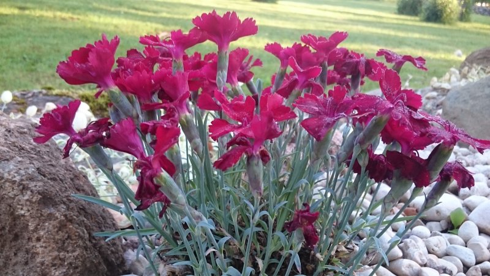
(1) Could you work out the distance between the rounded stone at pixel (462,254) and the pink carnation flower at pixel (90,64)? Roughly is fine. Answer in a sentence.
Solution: The distance from the rounded stone at pixel (462,254) to the pink carnation flower at pixel (90,64) is 0.31 m.
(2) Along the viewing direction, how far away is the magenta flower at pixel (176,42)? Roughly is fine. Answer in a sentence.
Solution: Relative to the camera, the magenta flower at pixel (176,42) sits at a depth of 0.39 m.
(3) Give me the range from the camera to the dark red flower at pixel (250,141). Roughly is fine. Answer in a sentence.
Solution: The camera sees the dark red flower at pixel (250,141) at a depth of 0.33 m.
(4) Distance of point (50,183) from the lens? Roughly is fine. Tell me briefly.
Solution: Along the camera's viewing axis, point (50,183) is 0.43 m out.
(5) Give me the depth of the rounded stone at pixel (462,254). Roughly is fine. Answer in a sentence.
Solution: Measured from the camera, the rounded stone at pixel (462,254) is 0.53 m away.
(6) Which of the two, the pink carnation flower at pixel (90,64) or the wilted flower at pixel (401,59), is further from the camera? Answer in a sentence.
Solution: Of the pink carnation flower at pixel (90,64) and the wilted flower at pixel (401,59), the more distant from the viewpoint is the wilted flower.
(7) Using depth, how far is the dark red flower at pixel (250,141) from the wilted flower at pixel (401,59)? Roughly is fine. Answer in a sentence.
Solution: Taking depth into account, the dark red flower at pixel (250,141) and the wilted flower at pixel (401,59) are 0.15 m apart.
